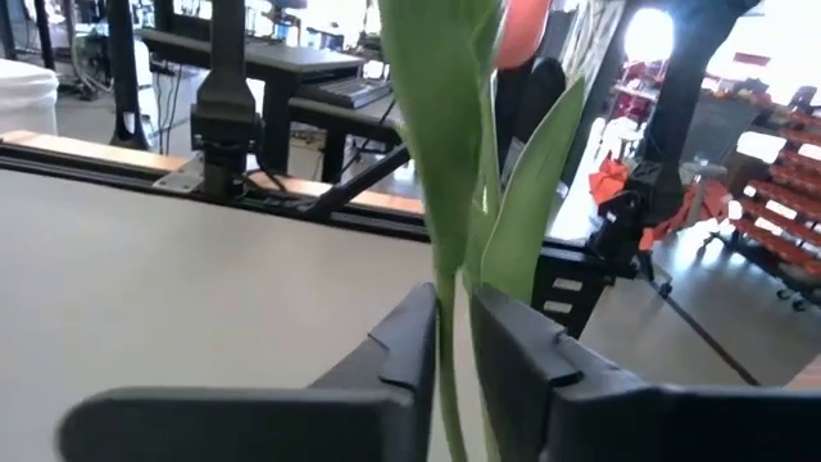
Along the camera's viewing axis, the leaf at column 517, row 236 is thirteen centimetres out.
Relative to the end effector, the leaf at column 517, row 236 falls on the right.
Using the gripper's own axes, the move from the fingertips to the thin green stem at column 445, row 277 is zero centimetres left, one centimetre up and zero centimetres back.
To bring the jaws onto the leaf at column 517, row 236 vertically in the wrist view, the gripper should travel one centimetre up.
